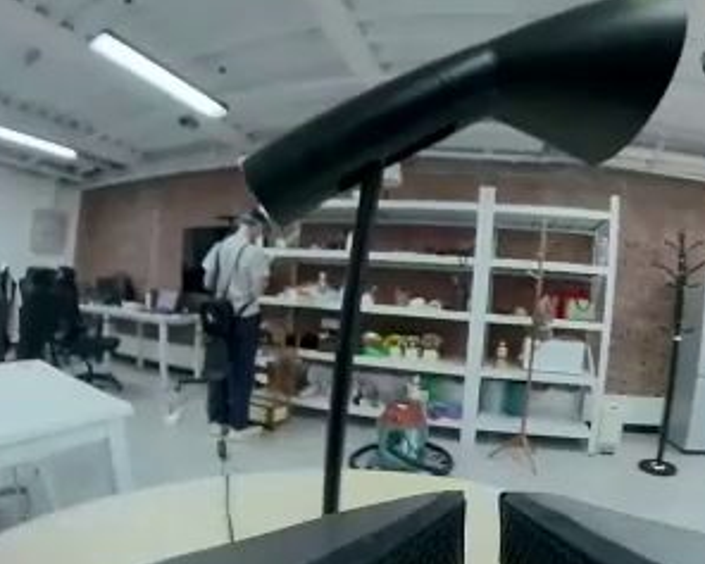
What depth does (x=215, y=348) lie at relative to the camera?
2.49 m

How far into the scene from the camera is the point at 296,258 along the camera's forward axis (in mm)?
3385

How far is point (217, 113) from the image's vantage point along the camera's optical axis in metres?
2.90

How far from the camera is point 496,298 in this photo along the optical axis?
2.94 metres

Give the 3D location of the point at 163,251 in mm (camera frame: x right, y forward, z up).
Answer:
(-2397, 4628, 409)

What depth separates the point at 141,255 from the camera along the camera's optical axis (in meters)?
4.79

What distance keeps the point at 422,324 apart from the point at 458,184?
135.9cm

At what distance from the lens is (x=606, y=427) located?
80.21 inches

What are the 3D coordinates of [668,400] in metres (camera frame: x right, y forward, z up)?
(2.066, 1.690, -0.793)

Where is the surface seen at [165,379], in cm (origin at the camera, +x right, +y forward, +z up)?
(-191.8, 359.4, -92.4)

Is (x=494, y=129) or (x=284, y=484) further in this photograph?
(x=494, y=129)

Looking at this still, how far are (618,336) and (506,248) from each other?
131.3 cm

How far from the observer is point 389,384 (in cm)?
323.9

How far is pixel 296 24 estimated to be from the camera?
2.29m

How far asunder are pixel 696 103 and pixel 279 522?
134.64 inches

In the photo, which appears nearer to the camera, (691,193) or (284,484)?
(284,484)

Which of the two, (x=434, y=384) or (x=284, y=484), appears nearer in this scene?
(x=284, y=484)

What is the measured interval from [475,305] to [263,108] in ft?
9.17

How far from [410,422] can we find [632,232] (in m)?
2.56

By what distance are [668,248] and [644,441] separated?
1783 millimetres

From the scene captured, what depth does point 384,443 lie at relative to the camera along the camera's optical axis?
2006mm

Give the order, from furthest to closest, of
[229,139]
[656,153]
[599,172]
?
[229,139] > [599,172] > [656,153]

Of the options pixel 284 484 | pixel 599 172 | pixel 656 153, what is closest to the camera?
pixel 284 484
